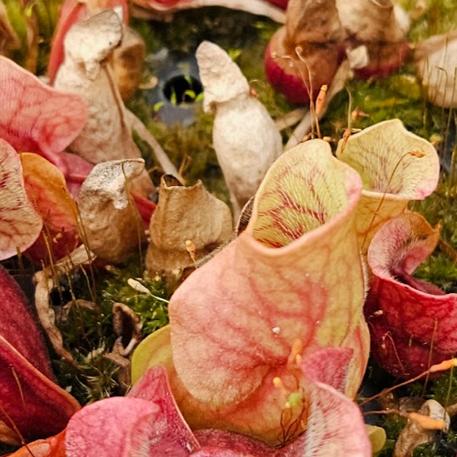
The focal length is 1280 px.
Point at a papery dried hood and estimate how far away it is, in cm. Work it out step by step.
Pixel: (237, 124)
Opposite edges: (212, 43), (254, 192)
Span in the image = √((254 − 212)² + (192 − 43)²) = 155 px
True span ≈ 3.9 cm
Distance from the camera = focal length × true span ÷ span in the image = 1280 × 3.9 ÷ 155 = 32.2 cm
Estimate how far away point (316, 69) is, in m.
0.34
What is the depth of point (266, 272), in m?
0.23
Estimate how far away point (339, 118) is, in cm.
35.3
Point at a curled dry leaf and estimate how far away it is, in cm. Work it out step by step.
Pixel: (99, 92)
Opposite edges: (85, 19), (138, 193)
Span in the image = √((138 − 85)² + (193 − 19)²) = 182 px
True span ≈ 4.6 cm
Distance from the camera = focal length × true span ÷ span in the image = 1280 × 4.6 ÷ 182 = 32.4 cm
